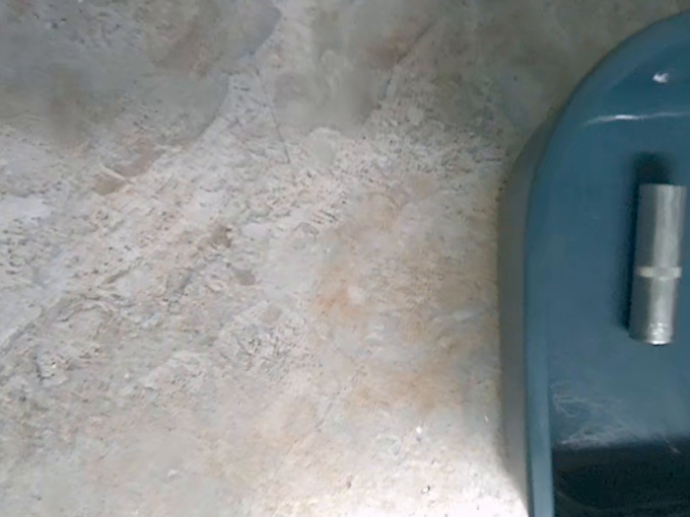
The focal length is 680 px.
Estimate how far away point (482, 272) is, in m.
0.22
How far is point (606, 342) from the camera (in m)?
0.23
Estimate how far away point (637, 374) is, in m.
0.23
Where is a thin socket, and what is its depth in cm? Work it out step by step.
Position in the image: (659, 201)
Edge pixels: (651, 344), (663, 184)
Size in the image = √((663 - 651)² + (344 - 184)²) = 160 px
Actual size ≈ 4.8 cm
Distance from the camera = focal length × actual size / size in the image = 680 × 4.8 / 160 = 20.4 cm
